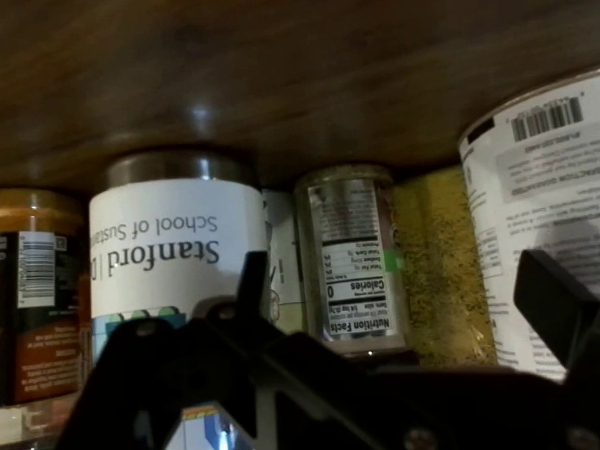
**Question:** Looking at this photo, what's the depth of the spot at pixel (329, 313)?
**Answer:** ~22.3 centimeters

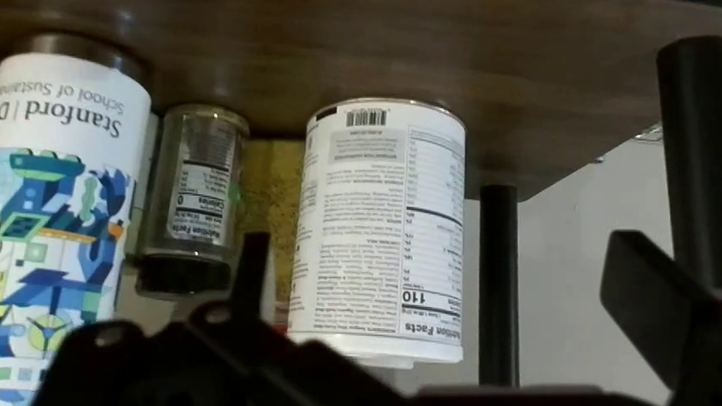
**Question:** Looking at this photo, what's the depth of the spot at pixel (107, 348)?
**Answer:** ~10.1 centimeters

